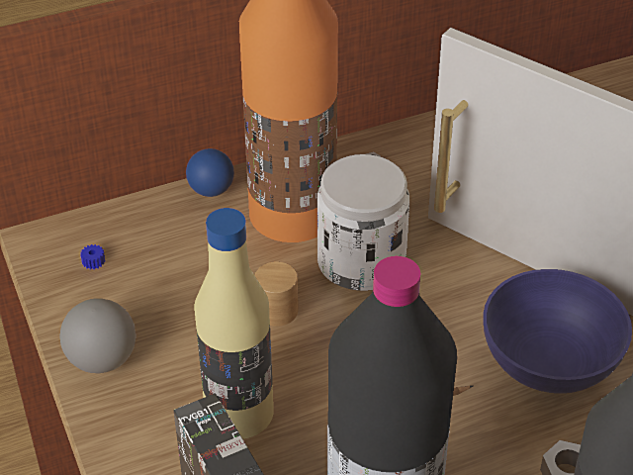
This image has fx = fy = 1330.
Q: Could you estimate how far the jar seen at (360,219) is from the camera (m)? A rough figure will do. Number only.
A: 1.2
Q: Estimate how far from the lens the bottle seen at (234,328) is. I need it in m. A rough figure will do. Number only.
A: 1.0
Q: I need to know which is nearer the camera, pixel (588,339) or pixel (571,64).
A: pixel (588,339)
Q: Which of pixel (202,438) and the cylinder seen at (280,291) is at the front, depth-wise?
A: pixel (202,438)
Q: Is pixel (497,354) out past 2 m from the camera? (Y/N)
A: N
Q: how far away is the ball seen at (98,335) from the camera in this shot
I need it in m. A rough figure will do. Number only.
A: 1.2
